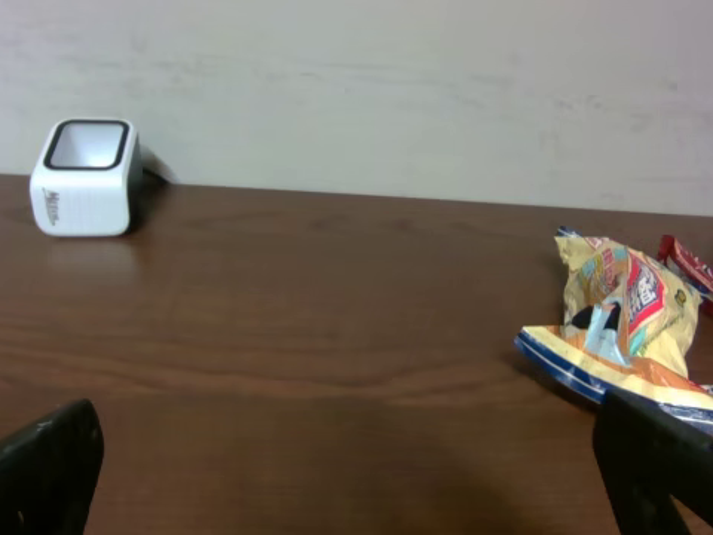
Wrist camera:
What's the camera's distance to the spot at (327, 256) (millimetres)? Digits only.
470

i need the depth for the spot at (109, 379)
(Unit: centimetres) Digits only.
31.6

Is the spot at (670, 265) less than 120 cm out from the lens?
Yes

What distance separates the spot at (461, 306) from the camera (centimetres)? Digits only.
41.3

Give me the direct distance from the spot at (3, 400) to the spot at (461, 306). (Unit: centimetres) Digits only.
33.7

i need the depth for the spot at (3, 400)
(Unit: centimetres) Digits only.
29.3

